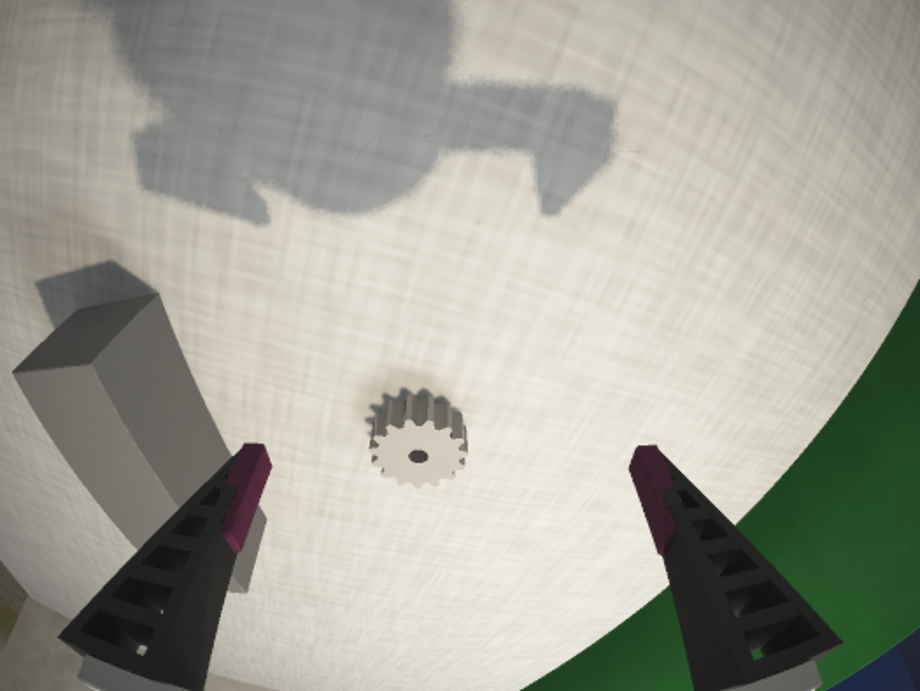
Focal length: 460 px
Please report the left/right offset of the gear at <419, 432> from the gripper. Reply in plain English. Around 0.6 in left.
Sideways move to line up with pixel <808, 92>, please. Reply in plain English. It's 6.3 in right.
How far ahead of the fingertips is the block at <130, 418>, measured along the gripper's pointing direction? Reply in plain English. I'd say 1.6 in.
